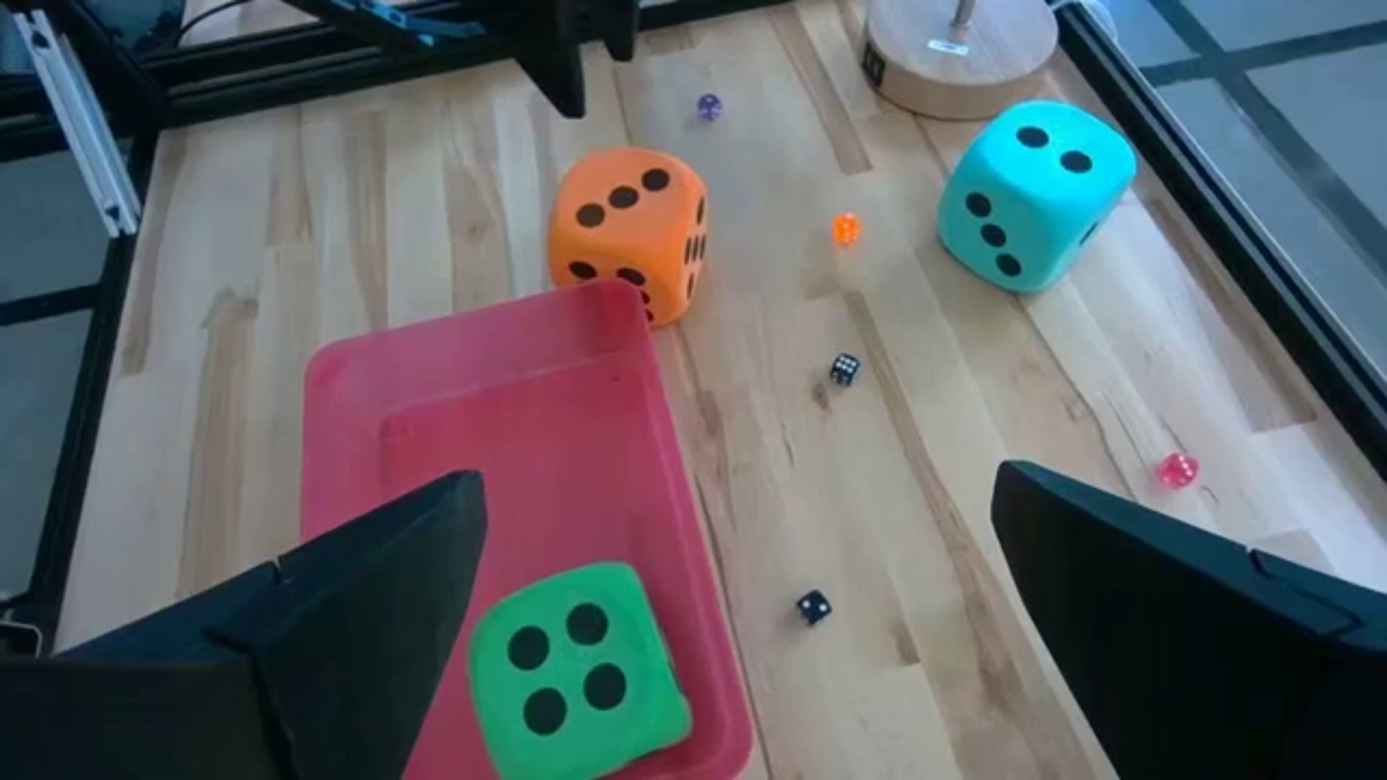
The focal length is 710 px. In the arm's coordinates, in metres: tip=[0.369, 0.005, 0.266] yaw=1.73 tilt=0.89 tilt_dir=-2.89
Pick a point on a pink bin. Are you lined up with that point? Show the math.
Pink bin: pixel (508, 391)
Going straight down, the gripper lands at: (776, 705)
Gap right in the picture ≈ -0.154 m
Gap up in the picture ≈ 0.180 m
Picture right, in the arm's axes = (cos(yaw), sin(yaw)) = (cos(1.73), sin(1.73)) = (-0.159, 0.987)
Picture up, in the arm's axes = (-sin(yaw), cos(yaw)) = (-0.987, -0.159)
Move = gap right × picture right + gap up × picture up = -0.154 × (-0.159, 0.987) + 0.180 × (-0.987, -0.159) = (-0.153, -0.181) m
Goal = tip + move = (0.369, 0.005) + (-0.153, -0.181) = (0.216, -0.176) m
Length of the move = √((-0.153)² + (-0.181)²) = 0.237 m
Lined up (within 0.02 m)? 0.237 ≥ 0.02, so no
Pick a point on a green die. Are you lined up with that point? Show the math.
Green die: pixel (579, 705)
Going straight down, the gripper lands at: (776, 705)
Gap right in the picture ≈ -0.076 m
Gap up in the picture ≈ -0.008 m
Picture right, in the arm's axes = (cos(yaw), sin(yaw)) = (cos(1.73), sin(1.73)) = (-0.159, 0.987)
Picture up, in the arm's axes = (-sin(yaw), cos(yaw)) = (-0.987, -0.159)
Move = gap right × picture right + gap up × picture up = -0.076 × (-0.159, 0.987) + (-0.008) × (-0.987, -0.159) = (0.020, -0.074) m
Goal = tip + move = (0.369, 0.005) + (0.020, -0.074) = (0.389, -0.069) m
Length of the move = √(0.020² + (-0.074)²) = 0.077 m
Lined up (within 0.02 m)? 0.077 ≥ 0.02, so no
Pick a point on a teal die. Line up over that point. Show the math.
Teal die: pixel (1047, 165)
Going straight down, the gripper lands at: (776, 705)
Gap right in the picture ≈ 0.168 m
Gap up in the picture ≈ 0.267 m
Picture right, in the arm's axes = (cos(yaw), sin(yaw)) = (cos(1.73), sin(1.73)) = (-0.159, 0.987)
Picture up, in the arm's axes = (-sin(yaw), cos(yaw)) = (-0.987, -0.159)
Move = gap right × picture right + gap up × picture up = 0.168 × (-0.159, 0.987) + 0.267 × (-0.987, -0.159) = (-0.290, 0.123) m
Goal = tip + move = (0.369, 0.005) + (-0.290, 0.123) = (0.079, 0.128) m
Length of the move = √((-0.290)² + 0.123²) = 0.315 m
Lined up before the move (within 0.02 m)? 0.315 ≥ 0.02, so no
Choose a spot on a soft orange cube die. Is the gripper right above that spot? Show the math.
Soft orange cube die: pixel (629, 224)
Going straight down, the gripper lands at: (776, 705)
Gap right in the picture ≈ -0.066 m
Gap up in the picture ≈ 0.237 m
Picture right, in the arm's axes = (cos(yaw), sin(yaw)) = (cos(1.73), sin(1.73)) = (-0.159, 0.987)
Picture up, in the arm's axes = (-sin(yaw), cos(yaw)) = (-0.987, -0.159)
Move = gap right × picture right + gap up × picture up = -0.066 × (-0.159, 0.987) + 0.237 × (-0.987, -0.159) = (-0.223, -0.103) m
Goal = tip + move = (0.369, 0.005) + (-0.223, -0.103) = (0.146, -0.098) m
Length of the move = √((-0.223)² + (-0.103)²) = 0.246 m
Lined up (within 0.02 m)? 0.246 ≥ 0.02, so no
